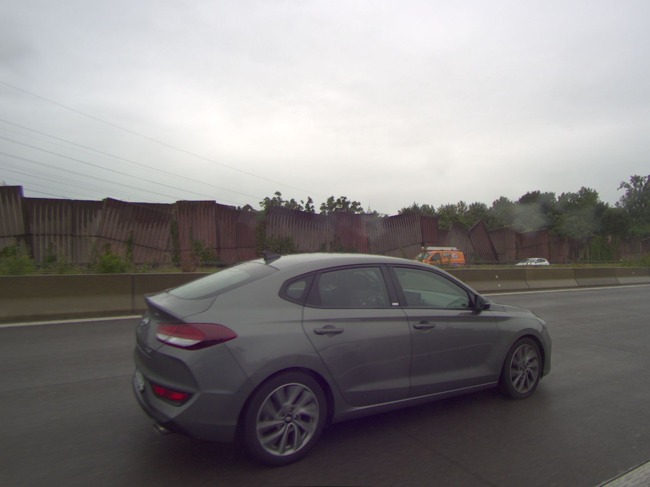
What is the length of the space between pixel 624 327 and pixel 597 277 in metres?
12.7

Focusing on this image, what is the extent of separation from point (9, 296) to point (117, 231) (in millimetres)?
21517

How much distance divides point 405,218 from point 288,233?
12.9m

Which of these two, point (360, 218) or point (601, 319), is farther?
point (360, 218)

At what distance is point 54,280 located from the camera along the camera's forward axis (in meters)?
8.17

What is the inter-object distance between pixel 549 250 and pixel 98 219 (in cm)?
5208

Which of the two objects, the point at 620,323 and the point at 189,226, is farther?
the point at 189,226

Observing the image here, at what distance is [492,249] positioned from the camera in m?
47.1

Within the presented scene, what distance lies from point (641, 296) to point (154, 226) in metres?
27.7

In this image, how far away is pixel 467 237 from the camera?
45174mm

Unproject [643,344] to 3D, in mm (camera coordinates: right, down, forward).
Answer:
(5065, 1539, 6304)

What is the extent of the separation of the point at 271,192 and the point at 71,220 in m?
18.7

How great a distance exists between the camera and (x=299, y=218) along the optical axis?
34.6m

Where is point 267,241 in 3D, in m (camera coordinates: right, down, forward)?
(-4.75, -0.13, 32.98)

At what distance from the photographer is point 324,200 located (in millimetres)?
43117

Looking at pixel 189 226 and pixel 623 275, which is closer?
pixel 623 275

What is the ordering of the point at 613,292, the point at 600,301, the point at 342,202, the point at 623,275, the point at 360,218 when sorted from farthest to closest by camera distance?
the point at 342,202, the point at 360,218, the point at 623,275, the point at 613,292, the point at 600,301

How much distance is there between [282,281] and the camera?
9.50 feet

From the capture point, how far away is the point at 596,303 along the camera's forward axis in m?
11.0

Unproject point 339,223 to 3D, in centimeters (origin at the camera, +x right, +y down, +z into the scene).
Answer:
(138, -173, 3693)

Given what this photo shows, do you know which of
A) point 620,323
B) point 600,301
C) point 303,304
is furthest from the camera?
point 600,301

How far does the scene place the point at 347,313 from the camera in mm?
3106

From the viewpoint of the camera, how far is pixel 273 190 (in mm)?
40905
